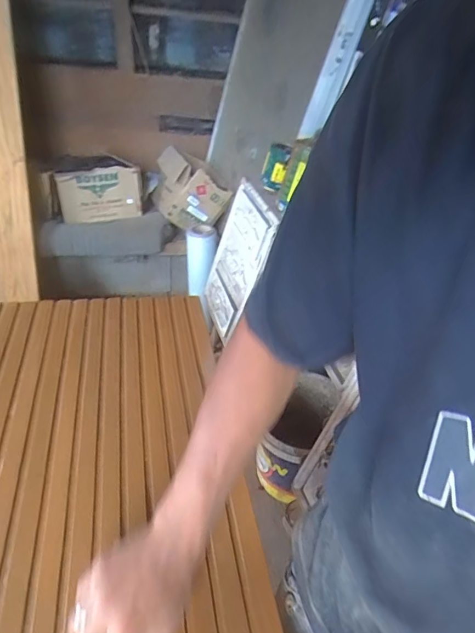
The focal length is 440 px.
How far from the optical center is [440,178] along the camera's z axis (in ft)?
0.713

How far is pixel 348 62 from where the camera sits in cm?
129.2

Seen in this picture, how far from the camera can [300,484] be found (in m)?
1.098

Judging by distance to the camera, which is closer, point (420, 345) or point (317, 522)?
point (420, 345)

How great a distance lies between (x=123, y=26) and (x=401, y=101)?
2.115 metres

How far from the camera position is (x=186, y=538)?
1.329 ft

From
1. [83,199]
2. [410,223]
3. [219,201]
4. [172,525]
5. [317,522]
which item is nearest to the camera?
[410,223]

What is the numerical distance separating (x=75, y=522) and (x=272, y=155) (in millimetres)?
1111

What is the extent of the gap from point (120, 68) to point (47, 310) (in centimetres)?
147.9

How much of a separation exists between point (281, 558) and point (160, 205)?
129.8cm

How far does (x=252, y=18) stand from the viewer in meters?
1.769

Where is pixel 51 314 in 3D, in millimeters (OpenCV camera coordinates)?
(-318, -4, 754)

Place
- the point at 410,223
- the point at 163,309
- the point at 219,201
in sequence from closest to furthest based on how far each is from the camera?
the point at 410,223 < the point at 163,309 < the point at 219,201

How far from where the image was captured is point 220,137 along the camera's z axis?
75.90 inches

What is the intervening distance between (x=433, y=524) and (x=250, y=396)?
196 millimetres

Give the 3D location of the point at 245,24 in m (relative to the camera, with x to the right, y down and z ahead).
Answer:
(0.033, -1.195, 1.809)

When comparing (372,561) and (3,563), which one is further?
(3,563)

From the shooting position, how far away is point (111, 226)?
1623mm

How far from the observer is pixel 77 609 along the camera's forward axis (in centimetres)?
39.7

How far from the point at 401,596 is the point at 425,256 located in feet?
0.797

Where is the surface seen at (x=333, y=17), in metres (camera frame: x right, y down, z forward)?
(0.405, -1.256, 1.856)

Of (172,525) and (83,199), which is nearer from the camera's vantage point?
(172,525)

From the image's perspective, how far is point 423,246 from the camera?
0.231m
